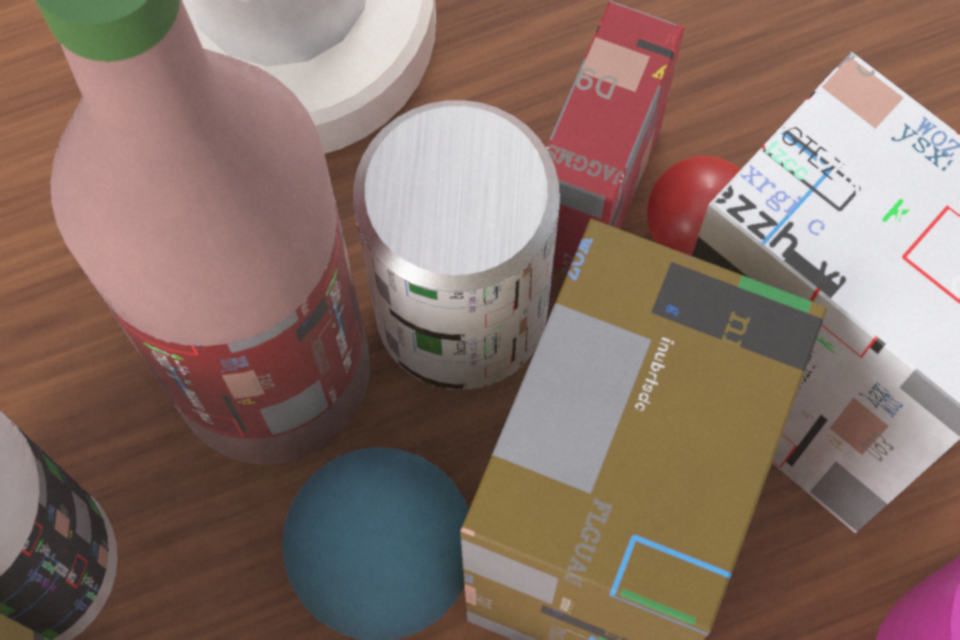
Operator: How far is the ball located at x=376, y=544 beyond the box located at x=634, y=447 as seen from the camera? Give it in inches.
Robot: 3.9
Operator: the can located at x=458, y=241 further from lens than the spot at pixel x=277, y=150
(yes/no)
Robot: Yes.
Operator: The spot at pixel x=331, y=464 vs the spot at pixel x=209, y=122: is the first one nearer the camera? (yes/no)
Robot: No.
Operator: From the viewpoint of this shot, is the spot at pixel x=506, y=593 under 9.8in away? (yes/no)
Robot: No.
